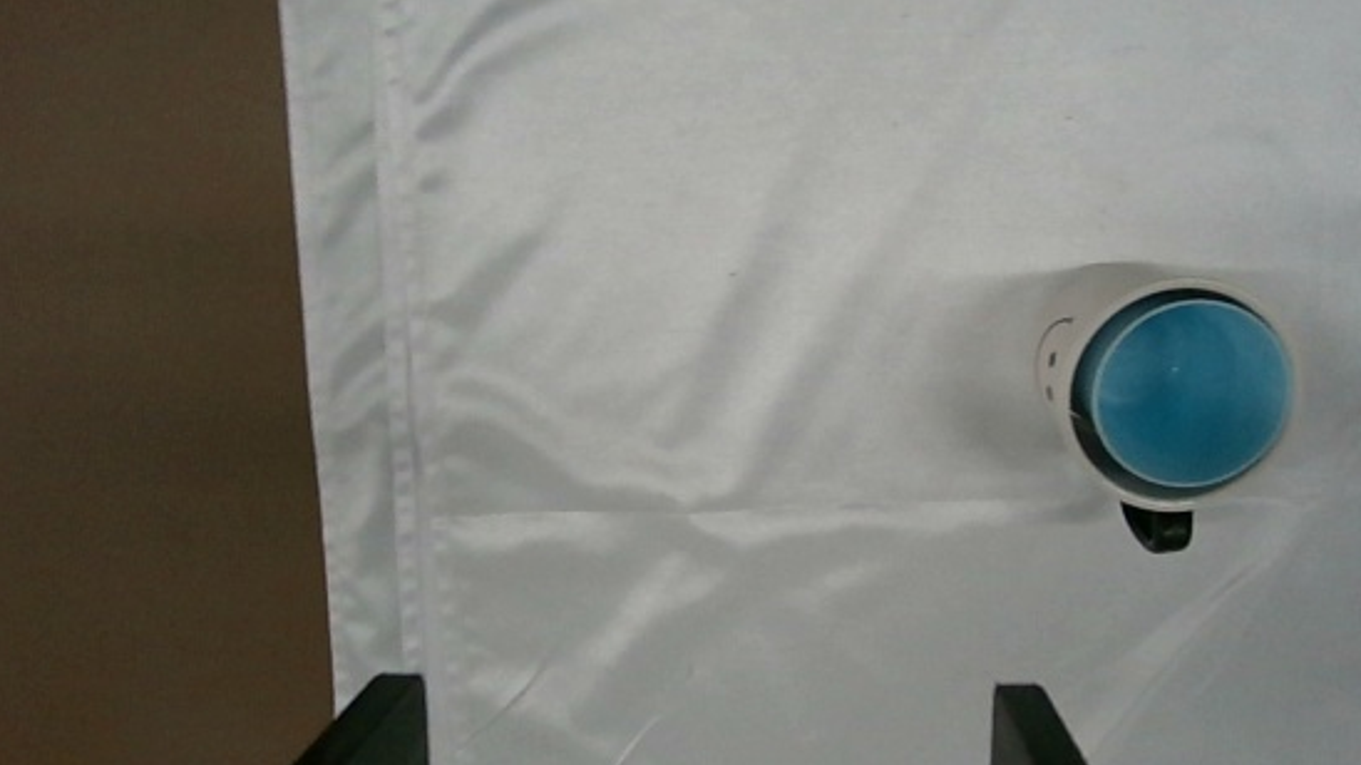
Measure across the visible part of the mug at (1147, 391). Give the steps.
Real size ≈ 8.9 cm
Opposite edges: (1080, 458), (1246, 293)
Size in pixels = √((1246 − 1080)² + (458 − 293)²) = 234 px
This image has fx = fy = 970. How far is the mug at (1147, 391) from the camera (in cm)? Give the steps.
Distance from the camera = focal length × real size / size in pixels = 970 × 8.9 / 234 = 36.9 cm
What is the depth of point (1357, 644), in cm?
48.4
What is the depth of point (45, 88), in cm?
46.5
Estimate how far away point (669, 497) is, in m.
0.489
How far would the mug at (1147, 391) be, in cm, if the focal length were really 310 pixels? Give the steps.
Distance from the camera = focal length × real size / size in pixels = 310 × 8.9 / 234 = 11.8 cm
